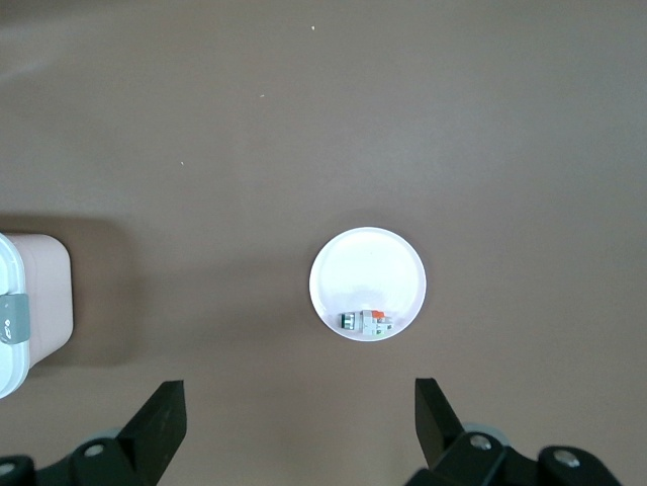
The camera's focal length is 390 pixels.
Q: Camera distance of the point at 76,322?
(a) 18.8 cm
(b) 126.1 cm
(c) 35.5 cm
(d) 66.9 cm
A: (d)
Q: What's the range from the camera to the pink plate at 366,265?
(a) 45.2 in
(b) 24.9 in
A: (b)
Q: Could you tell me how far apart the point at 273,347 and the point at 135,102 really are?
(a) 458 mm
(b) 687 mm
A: (a)
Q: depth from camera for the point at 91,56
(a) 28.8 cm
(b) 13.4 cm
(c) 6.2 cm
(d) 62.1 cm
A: (d)
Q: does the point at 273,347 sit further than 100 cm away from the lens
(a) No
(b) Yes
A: (a)
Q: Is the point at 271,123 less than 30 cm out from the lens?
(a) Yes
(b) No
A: (b)
